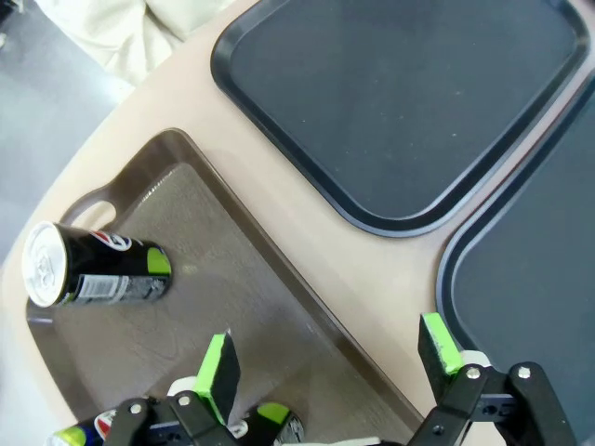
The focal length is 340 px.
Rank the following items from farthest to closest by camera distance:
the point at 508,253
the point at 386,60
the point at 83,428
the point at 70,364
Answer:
the point at 70,364
the point at 386,60
the point at 508,253
the point at 83,428

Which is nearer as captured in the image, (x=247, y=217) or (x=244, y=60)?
(x=247, y=217)

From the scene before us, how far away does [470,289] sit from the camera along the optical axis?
0.736 ft

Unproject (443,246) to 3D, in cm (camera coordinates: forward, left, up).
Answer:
(23.3, -10.8, -1.4)

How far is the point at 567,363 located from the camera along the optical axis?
0.642ft

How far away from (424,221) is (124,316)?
0.270 meters

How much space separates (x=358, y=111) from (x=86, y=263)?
0.225 meters

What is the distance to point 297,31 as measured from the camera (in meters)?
0.279

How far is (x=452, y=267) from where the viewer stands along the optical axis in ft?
0.751

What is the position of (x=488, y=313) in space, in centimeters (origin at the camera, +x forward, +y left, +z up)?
(21.9, -14.3, -6.4)

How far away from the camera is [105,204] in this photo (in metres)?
0.296

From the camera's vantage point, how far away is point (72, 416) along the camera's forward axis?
0.284m

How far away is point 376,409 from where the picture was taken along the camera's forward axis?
8.82 inches

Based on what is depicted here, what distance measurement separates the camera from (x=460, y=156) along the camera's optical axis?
0.236 m

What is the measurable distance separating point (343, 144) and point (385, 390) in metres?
0.190

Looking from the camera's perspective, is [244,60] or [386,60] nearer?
[386,60]

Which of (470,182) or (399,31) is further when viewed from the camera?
(399,31)

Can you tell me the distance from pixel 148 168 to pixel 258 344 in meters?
0.179

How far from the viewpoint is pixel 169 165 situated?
0.284 m

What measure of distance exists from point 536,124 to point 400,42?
139 millimetres

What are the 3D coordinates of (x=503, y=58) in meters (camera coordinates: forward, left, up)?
(0.236, -0.185, 0.152)

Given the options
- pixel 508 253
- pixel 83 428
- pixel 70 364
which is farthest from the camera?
pixel 70 364

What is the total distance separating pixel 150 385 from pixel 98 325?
0.261 feet
